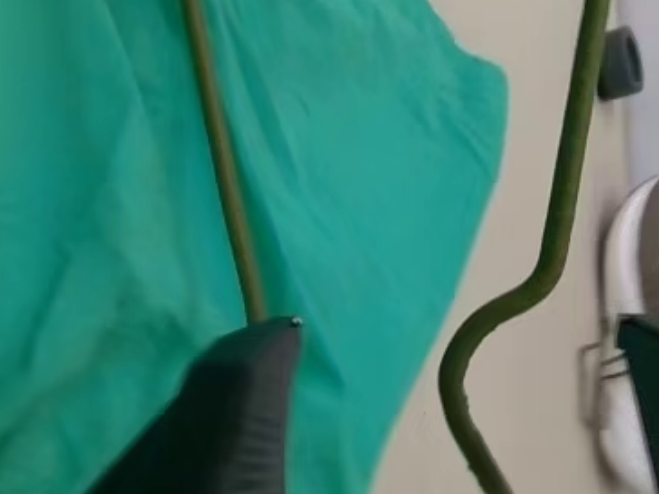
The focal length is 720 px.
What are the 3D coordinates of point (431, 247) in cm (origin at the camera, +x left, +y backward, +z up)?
(-5.2, -35.7, 0.0)

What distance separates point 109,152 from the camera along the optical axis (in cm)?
21.3

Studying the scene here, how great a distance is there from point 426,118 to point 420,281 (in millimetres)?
89

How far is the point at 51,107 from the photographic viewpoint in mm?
201

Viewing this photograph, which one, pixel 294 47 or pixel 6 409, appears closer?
pixel 6 409

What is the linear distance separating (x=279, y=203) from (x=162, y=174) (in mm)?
54

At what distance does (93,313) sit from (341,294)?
113mm

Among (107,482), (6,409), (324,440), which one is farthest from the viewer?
(324,440)

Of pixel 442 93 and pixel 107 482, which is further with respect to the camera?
pixel 442 93

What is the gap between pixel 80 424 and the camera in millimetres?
192

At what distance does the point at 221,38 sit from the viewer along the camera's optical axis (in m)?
0.26

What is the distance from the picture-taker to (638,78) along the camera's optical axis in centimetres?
62.9

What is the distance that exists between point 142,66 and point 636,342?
0.18m

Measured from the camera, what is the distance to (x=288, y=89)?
28.7cm

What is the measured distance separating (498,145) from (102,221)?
0.941 ft

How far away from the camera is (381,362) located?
0.30 metres

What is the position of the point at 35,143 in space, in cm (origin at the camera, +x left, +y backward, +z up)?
(7.7, -19.6, 2.7)

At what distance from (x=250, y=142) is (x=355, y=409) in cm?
11.2

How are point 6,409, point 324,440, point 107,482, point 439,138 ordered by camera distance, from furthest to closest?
point 439,138, point 324,440, point 6,409, point 107,482

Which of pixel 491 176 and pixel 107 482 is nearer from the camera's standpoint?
pixel 107 482

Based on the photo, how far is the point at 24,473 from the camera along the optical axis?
181mm

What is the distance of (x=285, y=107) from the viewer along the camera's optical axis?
0.28 metres

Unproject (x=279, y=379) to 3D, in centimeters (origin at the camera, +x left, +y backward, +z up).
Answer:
(0.6, -9.2, -1.7)
